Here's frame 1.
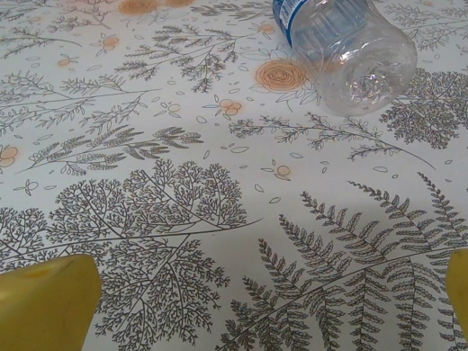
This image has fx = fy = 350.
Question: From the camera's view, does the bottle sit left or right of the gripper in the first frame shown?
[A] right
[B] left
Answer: [A]

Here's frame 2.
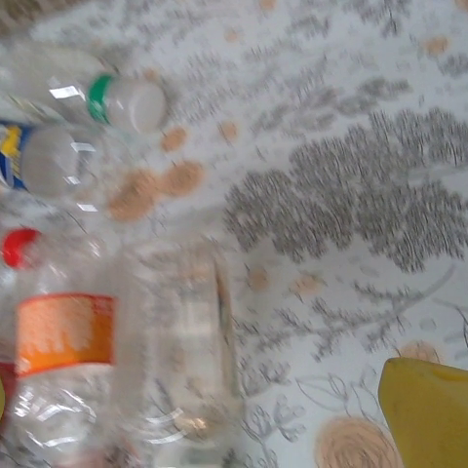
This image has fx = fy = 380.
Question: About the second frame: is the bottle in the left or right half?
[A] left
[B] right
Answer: [A]

